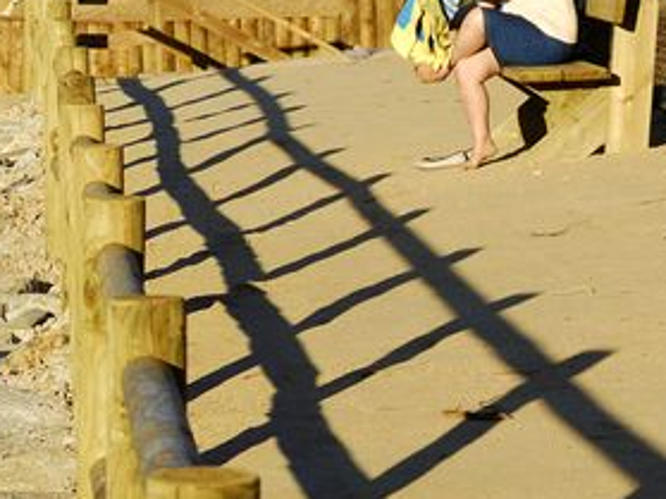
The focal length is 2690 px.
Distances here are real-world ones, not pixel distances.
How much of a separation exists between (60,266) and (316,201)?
1.82 m

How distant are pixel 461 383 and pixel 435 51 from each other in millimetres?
4772

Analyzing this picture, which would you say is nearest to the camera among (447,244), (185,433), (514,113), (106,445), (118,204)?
(185,433)

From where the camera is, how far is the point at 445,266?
34.7 ft

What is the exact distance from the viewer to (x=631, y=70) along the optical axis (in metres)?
12.8

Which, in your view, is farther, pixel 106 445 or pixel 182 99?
pixel 182 99

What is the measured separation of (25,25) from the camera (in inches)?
927

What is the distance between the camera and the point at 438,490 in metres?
6.97

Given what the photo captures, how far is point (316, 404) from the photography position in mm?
8181

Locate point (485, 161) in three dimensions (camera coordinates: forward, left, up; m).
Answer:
(13.29, -0.75, 0.43)

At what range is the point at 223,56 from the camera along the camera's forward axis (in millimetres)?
24299

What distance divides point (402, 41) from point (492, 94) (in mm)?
3966

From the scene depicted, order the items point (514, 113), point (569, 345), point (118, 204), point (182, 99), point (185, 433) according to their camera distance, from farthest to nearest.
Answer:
point (182, 99)
point (514, 113)
point (569, 345)
point (118, 204)
point (185, 433)

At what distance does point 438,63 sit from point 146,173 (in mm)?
2706

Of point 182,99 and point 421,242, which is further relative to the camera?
point 182,99

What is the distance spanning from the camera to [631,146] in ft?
42.8

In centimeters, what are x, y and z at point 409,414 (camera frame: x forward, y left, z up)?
(793, -22, -49)

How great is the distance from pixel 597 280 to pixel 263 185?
13.6 feet

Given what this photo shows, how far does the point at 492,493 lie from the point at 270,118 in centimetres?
1031

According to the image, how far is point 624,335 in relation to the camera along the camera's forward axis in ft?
29.0

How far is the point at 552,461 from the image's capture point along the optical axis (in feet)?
23.6

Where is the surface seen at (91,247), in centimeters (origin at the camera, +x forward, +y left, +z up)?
(658, 59, 1)

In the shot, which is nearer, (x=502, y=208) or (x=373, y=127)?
(x=502, y=208)
